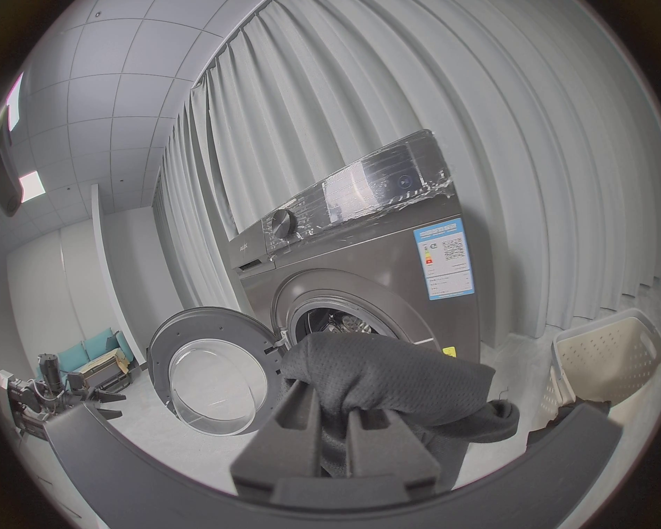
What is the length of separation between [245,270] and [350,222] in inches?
14.48

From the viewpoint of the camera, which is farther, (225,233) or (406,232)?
(225,233)

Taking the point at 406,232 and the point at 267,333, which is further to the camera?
the point at 267,333

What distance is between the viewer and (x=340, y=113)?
2.317 ft

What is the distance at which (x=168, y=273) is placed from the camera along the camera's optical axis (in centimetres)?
294.7

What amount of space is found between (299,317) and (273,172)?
95.6cm

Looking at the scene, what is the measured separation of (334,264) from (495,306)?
2.599 ft

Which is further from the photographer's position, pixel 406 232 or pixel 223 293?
pixel 223 293

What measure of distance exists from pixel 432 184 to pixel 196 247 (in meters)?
1.985

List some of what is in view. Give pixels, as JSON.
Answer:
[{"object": "cream laundry basket", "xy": [608, 359]}]

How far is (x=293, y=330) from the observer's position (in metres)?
0.468

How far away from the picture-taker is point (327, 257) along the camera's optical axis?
1.074 ft

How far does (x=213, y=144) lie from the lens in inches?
47.00

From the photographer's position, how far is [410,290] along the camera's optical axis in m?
0.267

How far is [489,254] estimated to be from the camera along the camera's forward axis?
1.917 ft

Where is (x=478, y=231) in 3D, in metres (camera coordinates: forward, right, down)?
(0.602, 0.597, -0.134)

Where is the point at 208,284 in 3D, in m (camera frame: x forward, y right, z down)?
(1.602, -1.220, 0.195)

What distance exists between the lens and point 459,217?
0.664 feet
